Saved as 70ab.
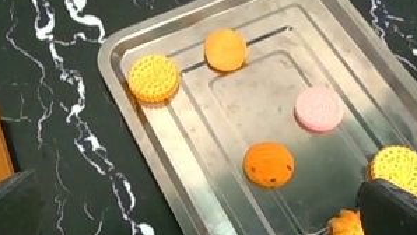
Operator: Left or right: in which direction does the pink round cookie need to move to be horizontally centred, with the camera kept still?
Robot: left
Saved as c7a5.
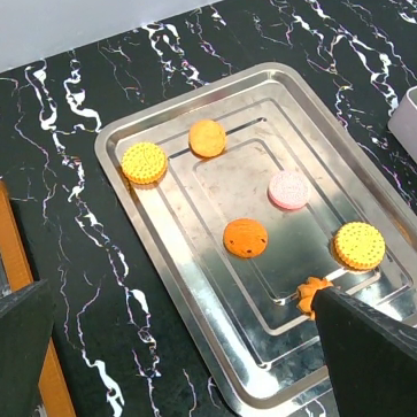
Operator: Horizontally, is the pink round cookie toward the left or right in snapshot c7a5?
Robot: right
